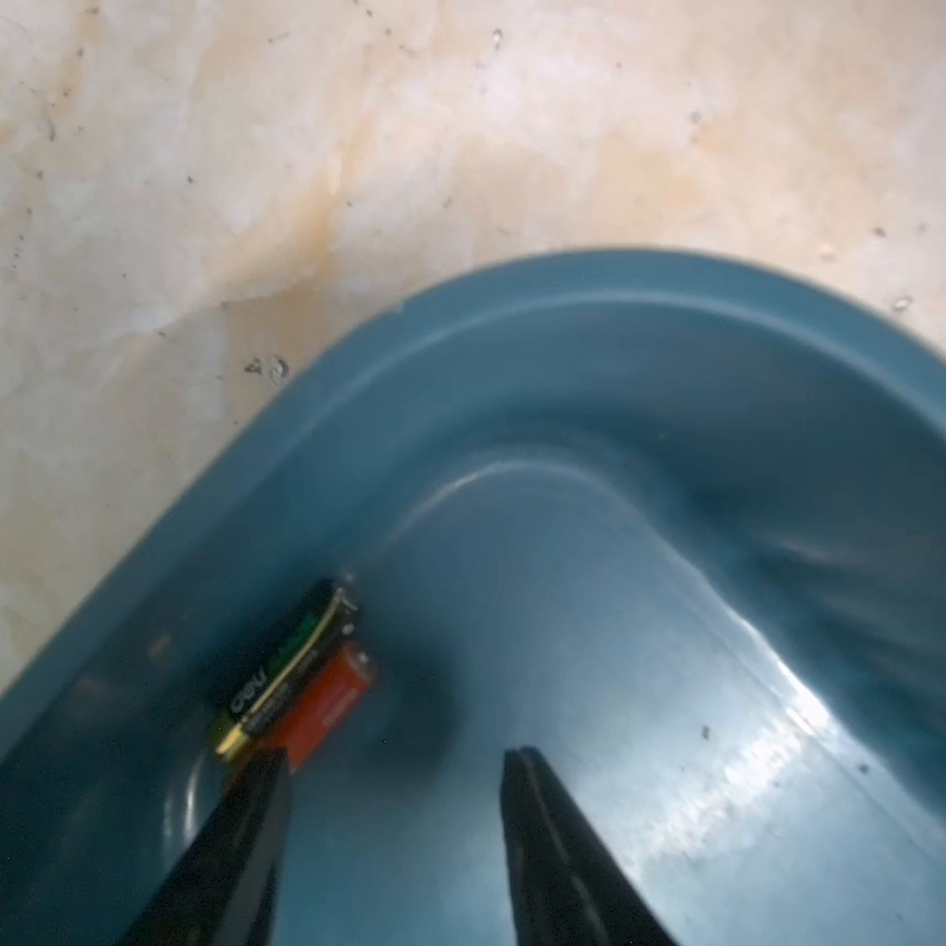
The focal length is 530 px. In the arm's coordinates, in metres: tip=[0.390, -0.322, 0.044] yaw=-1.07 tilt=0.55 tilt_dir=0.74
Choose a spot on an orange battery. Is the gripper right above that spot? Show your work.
Orange battery: at (345, 678)
Going straight down, the gripper lands at: (425, 723)
Offset right in the picture ≈ -0.016 m
Offset up in the picture ≈ 0.010 m
Picture right, in the arm's axes = (cos(yaw), sin(yaw)) = (cos(-1.07), sin(-1.07)) = (0.480, -0.877)
Picture up, in the arm's axes = (-sin(yaw), cos(yaw)) = (0.877, 0.480)
Move = offset right × picture right + offset up × picture up = -0.016 × (0.480, -0.877) + 0.010 × (0.877, 0.480) = (0.001, 0.019) m
Target = tip + move = (0.390, -0.322) + (0.001, 0.019) = (0.391, -0.303) m
Length of the move = √(0.001² + 0.019²) = 0.019 m
Lined up (within 0.02 m)? 0.019 < 0.02, so yes
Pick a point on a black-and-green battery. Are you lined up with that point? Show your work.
Black-and-green battery: at (329, 616)
Going straight down, the gripper lands at: (425, 723)
Offset right in the picture ≈ -0.019 m
Offset up in the picture ≈ 0.023 m
Picture right, in the arm's axes = (cos(yaw), sin(yaw)) = (cos(-1.07), sin(-1.07)) = (0.480, -0.877)
Picture up, in the arm's axes = (-sin(yaw), cos(yaw)) = (0.877, 0.480)
Move = offset right × picture right + offset up × picture up = -0.019 × (0.480, -0.877) + 0.023 × (0.877, 0.480) = (0.011, 0.028) m
Target = tip + move = (0.390, -0.322) + (0.011, 0.028) = (0.401, -0.294) m
Length of the move = √(0.011² + 0.028²) = 0.030 m
Lined up (within 0.02 m)? 0.030 ≥ 0.02, so no
